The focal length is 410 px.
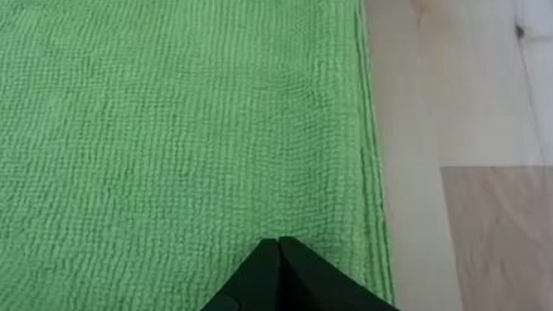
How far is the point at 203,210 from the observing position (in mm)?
115

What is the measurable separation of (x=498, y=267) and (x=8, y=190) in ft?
0.47

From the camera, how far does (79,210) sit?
0.375 ft

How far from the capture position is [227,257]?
0.11 meters

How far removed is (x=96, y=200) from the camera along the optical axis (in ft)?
0.38

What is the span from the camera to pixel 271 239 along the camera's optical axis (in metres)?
0.11

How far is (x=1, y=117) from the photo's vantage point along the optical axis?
12.4 cm

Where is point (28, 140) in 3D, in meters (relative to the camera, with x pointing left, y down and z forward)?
(0.078, -0.005, 0.122)

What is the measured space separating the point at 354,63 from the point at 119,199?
83 millimetres

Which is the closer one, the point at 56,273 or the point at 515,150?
the point at 56,273

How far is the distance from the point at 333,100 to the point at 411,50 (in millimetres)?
36

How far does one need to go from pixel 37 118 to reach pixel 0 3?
5.2cm

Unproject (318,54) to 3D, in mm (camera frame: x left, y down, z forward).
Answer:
(-13, -32, 135)

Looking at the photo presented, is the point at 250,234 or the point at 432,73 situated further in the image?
the point at 432,73

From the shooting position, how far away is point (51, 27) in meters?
0.14

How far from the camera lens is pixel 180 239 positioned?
11.2 cm

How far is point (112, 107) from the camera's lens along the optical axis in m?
0.13

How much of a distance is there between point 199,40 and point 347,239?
8.1 centimetres

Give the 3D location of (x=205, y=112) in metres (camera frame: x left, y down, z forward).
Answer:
(0.022, -0.013, 0.128)

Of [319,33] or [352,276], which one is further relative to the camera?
[319,33]

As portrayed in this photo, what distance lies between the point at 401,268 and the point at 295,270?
0.136 feet
